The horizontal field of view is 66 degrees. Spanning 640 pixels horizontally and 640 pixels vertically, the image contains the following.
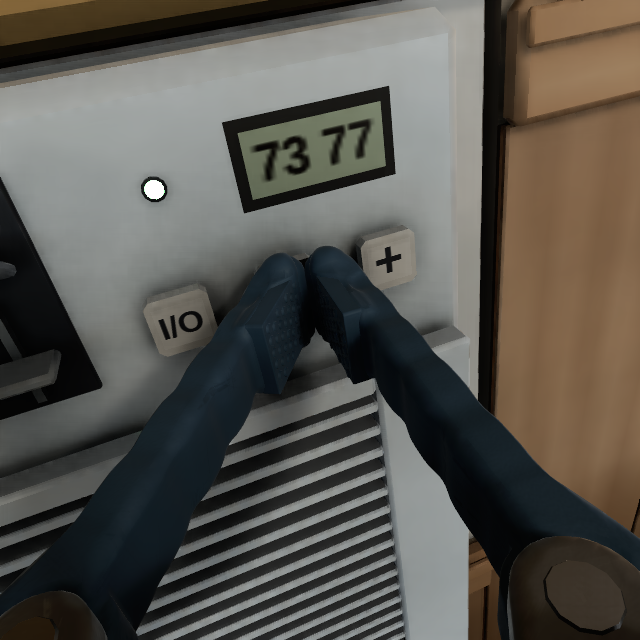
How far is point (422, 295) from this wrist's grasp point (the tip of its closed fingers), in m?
0.06

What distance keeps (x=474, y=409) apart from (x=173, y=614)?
0.20 metres

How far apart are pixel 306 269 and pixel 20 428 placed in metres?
0.12

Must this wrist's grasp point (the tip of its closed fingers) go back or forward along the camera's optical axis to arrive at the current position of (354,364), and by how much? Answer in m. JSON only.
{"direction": "back", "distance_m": 0.033}

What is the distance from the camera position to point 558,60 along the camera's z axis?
0.865ft

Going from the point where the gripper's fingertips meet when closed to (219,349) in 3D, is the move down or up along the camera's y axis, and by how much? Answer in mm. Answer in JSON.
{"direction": "down", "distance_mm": 19}

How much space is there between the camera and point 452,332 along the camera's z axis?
21.3cm

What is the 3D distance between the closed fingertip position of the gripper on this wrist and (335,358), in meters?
0.05

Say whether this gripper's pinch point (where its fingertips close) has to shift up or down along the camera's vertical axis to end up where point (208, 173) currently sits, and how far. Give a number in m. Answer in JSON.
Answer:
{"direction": "up", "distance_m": 0.037}

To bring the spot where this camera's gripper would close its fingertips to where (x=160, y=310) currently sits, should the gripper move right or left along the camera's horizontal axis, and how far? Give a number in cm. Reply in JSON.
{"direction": "left", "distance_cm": 5.1}

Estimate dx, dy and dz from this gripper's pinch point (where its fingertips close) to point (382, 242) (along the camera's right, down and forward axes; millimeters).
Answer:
(27, -18, 8)

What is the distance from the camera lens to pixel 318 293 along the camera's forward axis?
16.0 cm

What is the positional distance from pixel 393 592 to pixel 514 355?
0.19 m

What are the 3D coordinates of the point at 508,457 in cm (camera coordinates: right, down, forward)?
(3.3, 2.4, 8.7)

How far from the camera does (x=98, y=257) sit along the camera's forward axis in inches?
6.39

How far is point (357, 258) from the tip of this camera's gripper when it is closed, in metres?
0.03

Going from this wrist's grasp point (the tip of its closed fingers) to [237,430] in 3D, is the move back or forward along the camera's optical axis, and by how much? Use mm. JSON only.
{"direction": "back", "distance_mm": 45}

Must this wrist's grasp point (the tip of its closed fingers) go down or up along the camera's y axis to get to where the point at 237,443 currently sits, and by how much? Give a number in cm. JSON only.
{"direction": "down", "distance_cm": 6.1}

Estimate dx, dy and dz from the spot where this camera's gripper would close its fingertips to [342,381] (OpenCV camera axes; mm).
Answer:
(13, 36, 21)

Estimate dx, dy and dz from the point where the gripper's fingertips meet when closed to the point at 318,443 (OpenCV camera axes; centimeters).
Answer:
(0.3, 6.4, 3.6)
